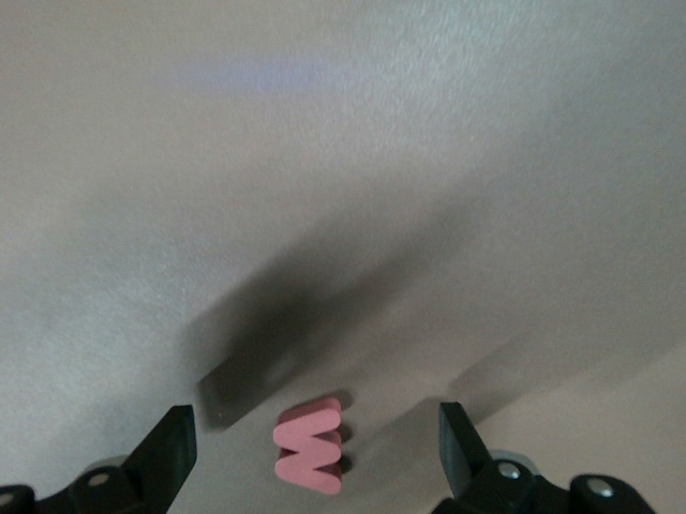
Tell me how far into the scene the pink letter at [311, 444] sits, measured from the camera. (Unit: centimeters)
14.8 centimeters
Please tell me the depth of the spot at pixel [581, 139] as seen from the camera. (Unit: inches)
5.1 inches
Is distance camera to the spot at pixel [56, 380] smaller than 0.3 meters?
Yes
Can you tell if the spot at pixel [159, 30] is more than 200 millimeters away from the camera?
No
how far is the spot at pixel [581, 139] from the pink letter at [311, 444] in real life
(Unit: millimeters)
137 millimeters
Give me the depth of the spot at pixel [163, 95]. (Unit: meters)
0.126 meters
